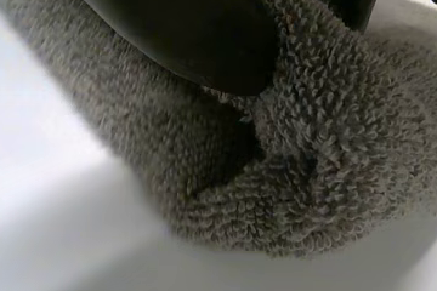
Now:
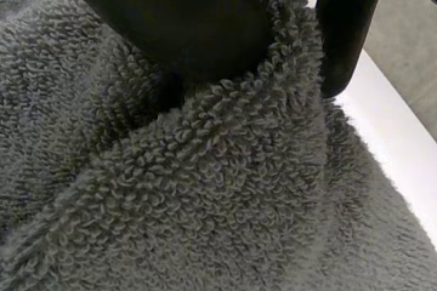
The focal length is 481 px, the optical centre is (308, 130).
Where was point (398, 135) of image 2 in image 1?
out of view
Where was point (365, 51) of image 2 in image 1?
out of view
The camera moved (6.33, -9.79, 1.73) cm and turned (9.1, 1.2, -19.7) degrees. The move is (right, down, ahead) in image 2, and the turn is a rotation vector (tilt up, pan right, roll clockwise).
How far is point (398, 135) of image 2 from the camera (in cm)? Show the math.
In image 1: out of view, so can't triangulate
Depth by eye ≈ 61.7 cm
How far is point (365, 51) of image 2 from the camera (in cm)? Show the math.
In image 1: out of view, so can't triangulate
Depth by eye ≈ 77.3 cm
